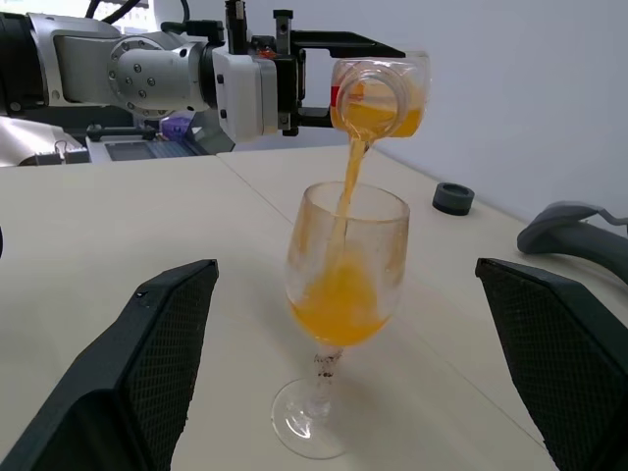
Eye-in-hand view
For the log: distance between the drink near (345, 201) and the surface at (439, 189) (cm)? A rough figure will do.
47 centimeters
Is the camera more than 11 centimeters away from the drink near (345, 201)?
Yes
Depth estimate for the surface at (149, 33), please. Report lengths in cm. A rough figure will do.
28 centimeters
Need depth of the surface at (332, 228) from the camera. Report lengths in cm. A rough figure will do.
20 centimeters
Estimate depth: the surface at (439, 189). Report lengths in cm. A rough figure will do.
66 centimeters
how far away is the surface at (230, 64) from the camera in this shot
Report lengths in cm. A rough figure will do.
22 centimeters
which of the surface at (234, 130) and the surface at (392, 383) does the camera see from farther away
The surface at (392, 383)
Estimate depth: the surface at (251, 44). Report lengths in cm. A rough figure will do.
25 centimeters
